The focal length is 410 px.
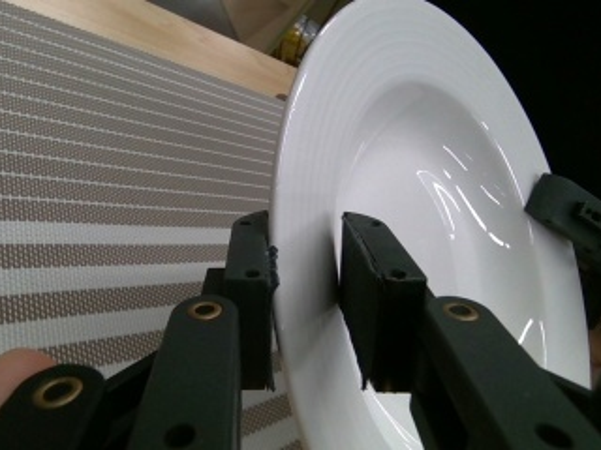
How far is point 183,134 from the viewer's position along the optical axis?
0.274 metres

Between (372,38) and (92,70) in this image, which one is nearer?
(372,38)

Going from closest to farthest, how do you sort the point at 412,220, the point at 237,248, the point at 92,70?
the point at 237,248 < the point at 412,220 < the point at 92,70

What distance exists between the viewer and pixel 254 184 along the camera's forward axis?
11.81 inches

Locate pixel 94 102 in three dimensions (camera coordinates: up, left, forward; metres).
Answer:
(0.073, 0.122, 0.233)

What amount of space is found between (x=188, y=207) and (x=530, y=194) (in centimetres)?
18.6

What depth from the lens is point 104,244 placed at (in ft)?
0.624

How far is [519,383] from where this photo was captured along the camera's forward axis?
55 millimetres

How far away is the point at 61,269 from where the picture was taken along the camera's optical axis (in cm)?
17.0

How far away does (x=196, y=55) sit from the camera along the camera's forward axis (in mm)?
340

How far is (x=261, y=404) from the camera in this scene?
0.206 m

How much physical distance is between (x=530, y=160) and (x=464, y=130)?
0.161 ft

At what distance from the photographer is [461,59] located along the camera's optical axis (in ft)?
0.621

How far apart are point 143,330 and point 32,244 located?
0.200 feet

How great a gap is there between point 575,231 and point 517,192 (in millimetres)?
37

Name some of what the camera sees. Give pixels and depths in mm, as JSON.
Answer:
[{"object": "plate", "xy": [438, 169], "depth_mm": 194}]

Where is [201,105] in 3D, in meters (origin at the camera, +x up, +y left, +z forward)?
(0.091, 0.076, 0.306)

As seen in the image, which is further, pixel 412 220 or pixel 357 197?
pixel 412 220
